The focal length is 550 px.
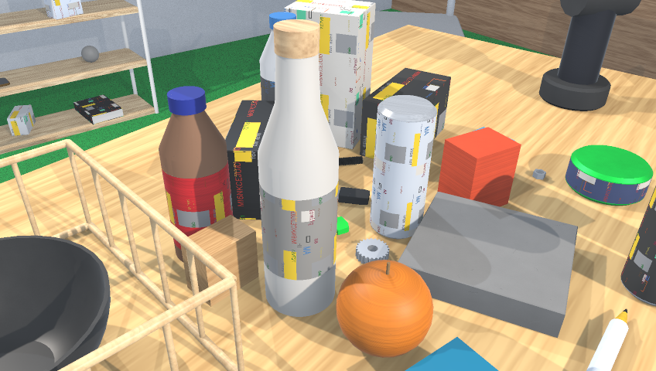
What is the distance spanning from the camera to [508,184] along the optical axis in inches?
22.96

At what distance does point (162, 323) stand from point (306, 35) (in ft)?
0.64

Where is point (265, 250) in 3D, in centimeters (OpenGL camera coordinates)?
(-4.9, -5.2, -43.5)

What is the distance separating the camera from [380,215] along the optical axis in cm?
53.2

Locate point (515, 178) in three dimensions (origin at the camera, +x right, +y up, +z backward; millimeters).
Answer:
(221, 8, -645)

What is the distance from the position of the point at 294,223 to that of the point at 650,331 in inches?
11.93

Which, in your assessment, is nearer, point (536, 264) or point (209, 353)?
point (209, 353)

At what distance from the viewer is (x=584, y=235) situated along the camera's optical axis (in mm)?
553

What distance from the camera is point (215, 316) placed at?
451 millimetres

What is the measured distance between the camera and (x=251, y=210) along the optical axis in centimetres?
56.0

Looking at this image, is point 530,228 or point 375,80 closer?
point 530,228

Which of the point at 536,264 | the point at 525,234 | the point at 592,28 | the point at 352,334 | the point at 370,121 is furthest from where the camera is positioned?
the point at 592,28

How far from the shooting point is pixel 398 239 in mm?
543

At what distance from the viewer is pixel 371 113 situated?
0.65 metres

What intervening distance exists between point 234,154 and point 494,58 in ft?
2.17

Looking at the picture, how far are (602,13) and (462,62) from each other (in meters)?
0.27

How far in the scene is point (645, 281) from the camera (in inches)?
18.15
